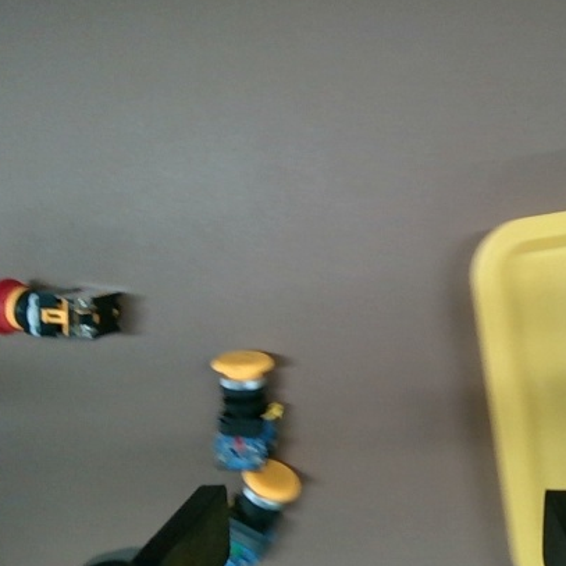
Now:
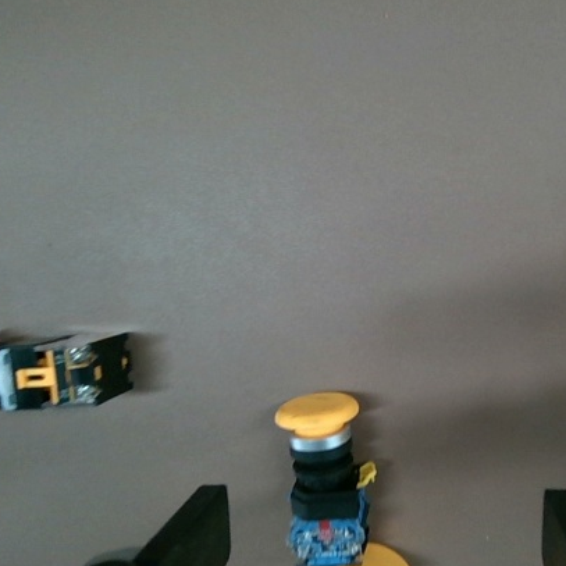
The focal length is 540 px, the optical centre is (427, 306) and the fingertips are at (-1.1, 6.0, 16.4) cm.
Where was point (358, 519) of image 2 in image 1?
[262, 440]
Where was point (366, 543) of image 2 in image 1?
[268, 458]
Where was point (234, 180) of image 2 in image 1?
[204, 194]
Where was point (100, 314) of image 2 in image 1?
[102, 277]
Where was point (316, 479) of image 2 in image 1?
[235, 408]
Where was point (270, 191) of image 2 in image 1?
[228, 205]
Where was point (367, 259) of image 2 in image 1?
[290, 261]
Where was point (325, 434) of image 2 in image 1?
[244, 378]
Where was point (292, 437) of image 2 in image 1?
[222, 378]
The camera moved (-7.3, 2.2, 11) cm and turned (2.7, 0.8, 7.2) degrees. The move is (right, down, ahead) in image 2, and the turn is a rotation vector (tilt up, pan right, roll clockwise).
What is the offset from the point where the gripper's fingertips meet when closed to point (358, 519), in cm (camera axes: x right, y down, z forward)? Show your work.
Match in image 1: (262, 440)
Lens distortion: small
Without the rotation = (262, 440) rotated by (-2.7, -0.8, -7.2) degrees = (271, 489)
Disparity in x = 271 − 358 = -87 px
Pixels from centre = 271 − 427 = -156 px
Depth = (focal length × move right − pixels from centre × move ahead) ÷ disparity = (540 × (-7.3) − (-156) × 11) ÷ (-87) = (-3942 − (-1716)) ÷ (-87) = -2226 ÷ (-87) = 25.6 cm
Right of the camera = (x − centre x) × depth ÷ focal length = (358 − 427) × 25.6 ÷ 540 = -3.3 cm
Down from the camera = (y − centre y) × depth ÷ focal length = (519 − 306) × 25.6 ÷ 540 = 10.1 cm
Offset = (right, down, depth) − fingertips = (-3.3, 10.1, 25.6) − (-1.1, 6.0, 16.4) = (-2.2, 4.1, 9.2) cm
Between the fingers? no
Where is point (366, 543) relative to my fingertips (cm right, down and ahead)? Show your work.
Match in image 1: (268, 458)
Lens distortion: small
Without the rotation = (268, 458) rotated by (-2.7, -0.8, -7.2) degrees = (280, 506)
Disparity in x = 280 − 366 = -86 px
Pixels from centre = 280 − 427 = -147 px
Depth = (focal length × move right − pixels from centre × move ahead) ÷ disparity = (540 × (-7.3) − (-147) × 11) ÷ (-86) = (-3942 − (-1617)) ÷ (-86) = -2325 ÷ (-86) = 27.0 cm
Right of the camera = (x − centre x) × depth ÷ focal length = (366 − 427) × 27.0 ÷ 540 = -3.0 cm
Down from the camera = (y − centre y) × depth ÷ focal length = (543 − 306) × 27.0 ÷ 540 = 11.8 cm
Offset = (right, down, depth) − fingertips = (-3.0, 11.8, 27.0) − (-1.1, 6.0, 16.4) = (-1.9, 5.8, 10.6) cm
Between the fingers? no
